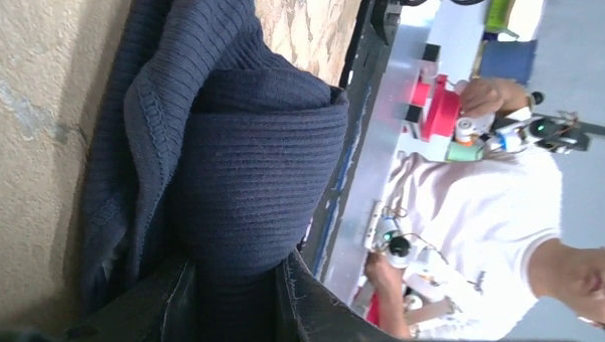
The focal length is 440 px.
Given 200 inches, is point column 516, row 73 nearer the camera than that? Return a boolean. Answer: true
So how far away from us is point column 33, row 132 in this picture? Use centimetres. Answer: About 7.7 centimetres from the camera.
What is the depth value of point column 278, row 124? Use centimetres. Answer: 10.3 centimetres, roughly.
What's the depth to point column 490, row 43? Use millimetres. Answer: 2541 millimetres or so.
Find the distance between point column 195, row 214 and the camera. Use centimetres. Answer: Roughly 10.5 centimetres from the viewpoint.
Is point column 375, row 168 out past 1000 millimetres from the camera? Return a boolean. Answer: false
